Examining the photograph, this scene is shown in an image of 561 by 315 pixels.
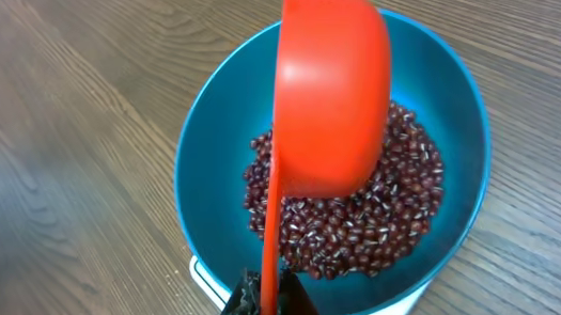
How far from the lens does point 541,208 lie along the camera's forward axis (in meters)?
0.21

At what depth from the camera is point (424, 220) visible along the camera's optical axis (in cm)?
19.1

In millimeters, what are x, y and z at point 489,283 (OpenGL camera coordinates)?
(129, -78, -212)

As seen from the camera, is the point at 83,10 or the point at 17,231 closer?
the point at 17,231

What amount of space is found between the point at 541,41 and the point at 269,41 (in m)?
0.19

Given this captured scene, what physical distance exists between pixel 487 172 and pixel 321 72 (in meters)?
0.09

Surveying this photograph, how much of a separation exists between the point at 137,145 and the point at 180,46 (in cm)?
12.5

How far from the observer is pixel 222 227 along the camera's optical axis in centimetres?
21.7

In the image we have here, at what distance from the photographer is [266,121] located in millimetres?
252

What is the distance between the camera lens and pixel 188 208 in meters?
0.20

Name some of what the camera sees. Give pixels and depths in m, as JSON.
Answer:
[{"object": "blue bowl", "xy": [206, 155], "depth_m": 0.225}, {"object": "red scoop", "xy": [333, 99], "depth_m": 0.092}]

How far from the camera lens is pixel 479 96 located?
148mm

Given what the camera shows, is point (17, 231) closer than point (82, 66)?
Yes

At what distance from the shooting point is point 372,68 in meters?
0.09

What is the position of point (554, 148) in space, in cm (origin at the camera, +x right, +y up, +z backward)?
(17.5, 0.5, -22.0)

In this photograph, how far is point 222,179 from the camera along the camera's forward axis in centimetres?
23.4

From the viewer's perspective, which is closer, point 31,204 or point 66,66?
point 31,204

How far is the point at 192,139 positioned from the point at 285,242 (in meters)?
0.09
